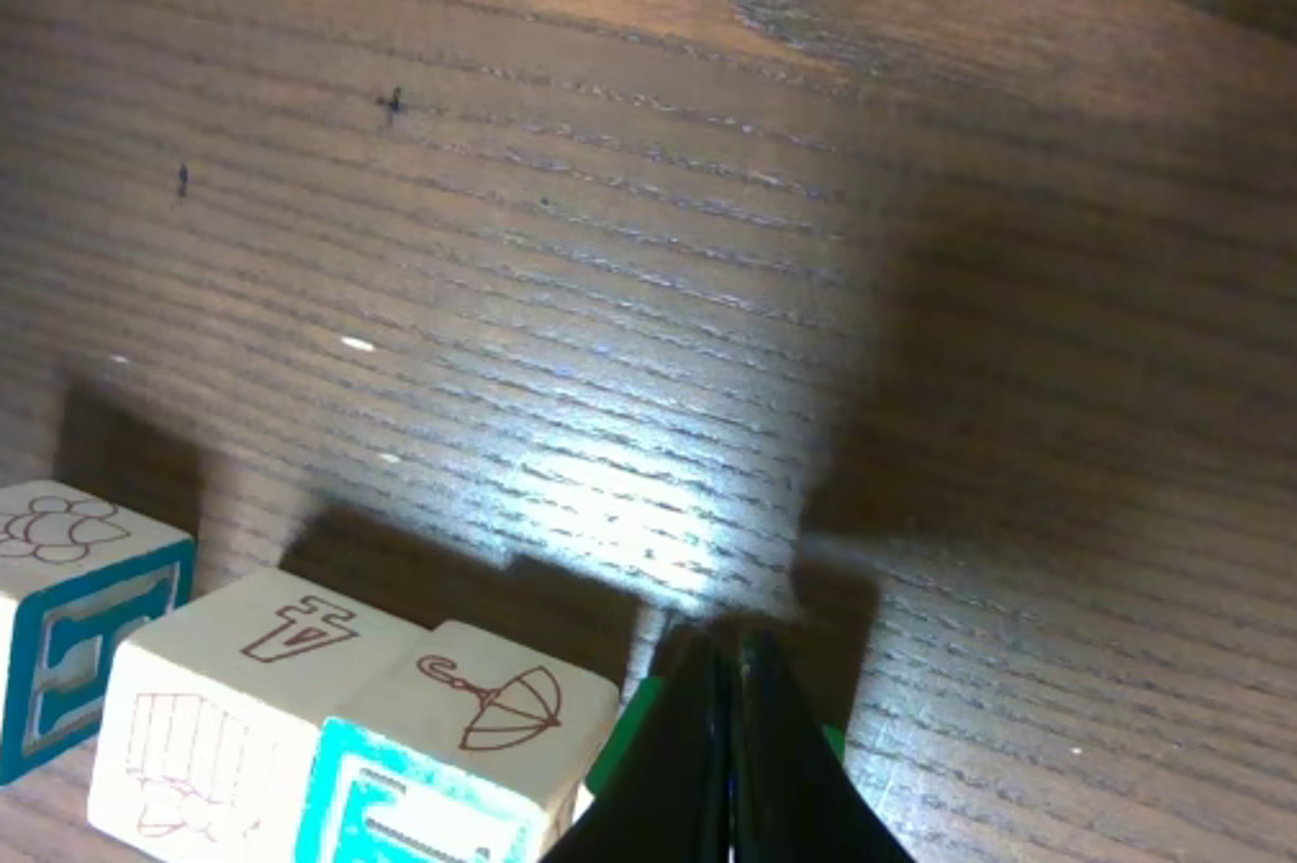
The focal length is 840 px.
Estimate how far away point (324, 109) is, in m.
0.121
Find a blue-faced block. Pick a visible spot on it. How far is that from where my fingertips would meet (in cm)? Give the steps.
Where the fingertips would meet: at (712, 703), depth ≈ 9.5 cm
Blue-faced block: at (29, 617), depth ≈ 11.0 cm
Ahead = object depth − fingertip depth = 11.0 − 9.5 = 1.5 cm
Right of the fingertips ≈ -9.1 cm
Down from the fingertips ≈ -0.6 cm
Total distance = √(ahead² + right² + down²) = √(1.5² + (-9.1)² + (-0.6)²) = 9.2 cm
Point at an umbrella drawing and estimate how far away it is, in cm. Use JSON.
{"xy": [514, 707], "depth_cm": 11.1}
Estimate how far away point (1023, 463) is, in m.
0.108
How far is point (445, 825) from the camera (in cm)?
9.8
